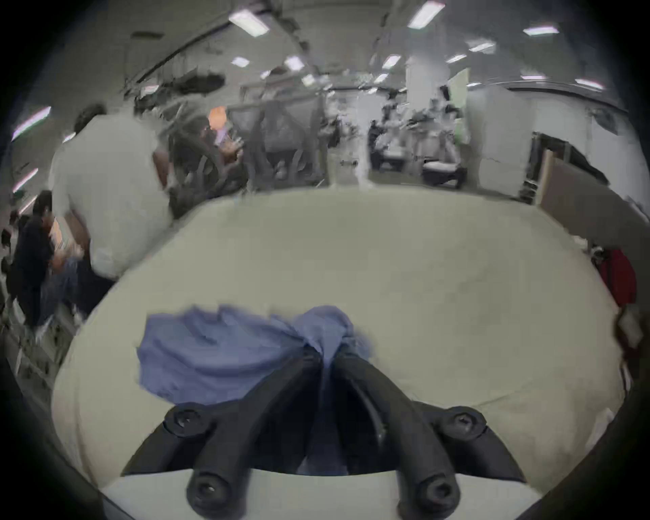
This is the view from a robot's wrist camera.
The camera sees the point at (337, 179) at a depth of 2.8 m.
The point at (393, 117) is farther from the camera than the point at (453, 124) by 0.8 m.
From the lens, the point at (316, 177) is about 1.2 m away.
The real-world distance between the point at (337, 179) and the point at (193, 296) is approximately 2.9 m.
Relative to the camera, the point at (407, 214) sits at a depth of 0.6 m.
